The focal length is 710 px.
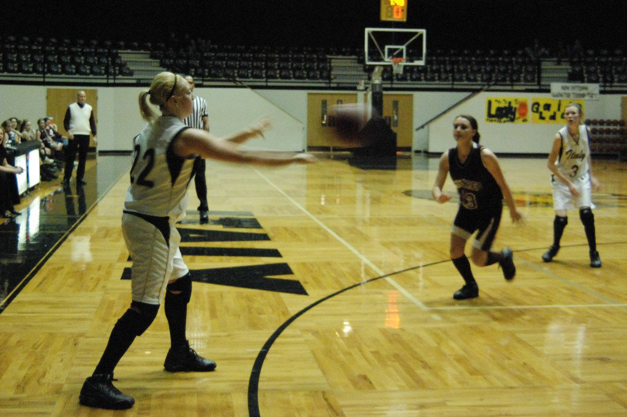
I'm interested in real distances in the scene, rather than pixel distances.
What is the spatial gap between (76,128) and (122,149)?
13068 millimetres

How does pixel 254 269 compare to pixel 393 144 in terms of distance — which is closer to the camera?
pixel 254 269

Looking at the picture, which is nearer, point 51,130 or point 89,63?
point 51,130

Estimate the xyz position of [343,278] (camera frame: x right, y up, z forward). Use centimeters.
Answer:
(27, -65, 652)

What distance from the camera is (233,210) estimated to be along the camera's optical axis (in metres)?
11.2

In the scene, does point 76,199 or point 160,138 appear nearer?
point 160,138

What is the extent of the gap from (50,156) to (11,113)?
896cm

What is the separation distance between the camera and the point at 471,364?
423cm

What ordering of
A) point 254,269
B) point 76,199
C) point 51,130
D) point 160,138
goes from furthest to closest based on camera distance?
point 51,130, point 76,199, point 254,269, point 160,138

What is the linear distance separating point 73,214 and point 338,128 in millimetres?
6191

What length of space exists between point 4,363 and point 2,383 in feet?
1.12

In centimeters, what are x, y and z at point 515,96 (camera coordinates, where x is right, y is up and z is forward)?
(768, 427, 2705)

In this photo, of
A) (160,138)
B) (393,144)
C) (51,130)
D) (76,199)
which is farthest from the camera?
(393,144)

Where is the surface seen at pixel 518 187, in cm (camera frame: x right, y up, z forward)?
(435, 44, 1509)

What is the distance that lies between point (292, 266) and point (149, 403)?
3.56 metres

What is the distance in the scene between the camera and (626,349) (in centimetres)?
452

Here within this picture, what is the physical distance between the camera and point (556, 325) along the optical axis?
16.7ft

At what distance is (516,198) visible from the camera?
13.2 meters

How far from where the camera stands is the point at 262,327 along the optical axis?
492 cm

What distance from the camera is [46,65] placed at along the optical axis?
2483 cm

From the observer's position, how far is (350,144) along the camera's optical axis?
5.00m

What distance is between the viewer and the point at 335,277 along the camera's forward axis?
6.59 m

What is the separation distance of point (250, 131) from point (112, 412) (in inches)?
60.2
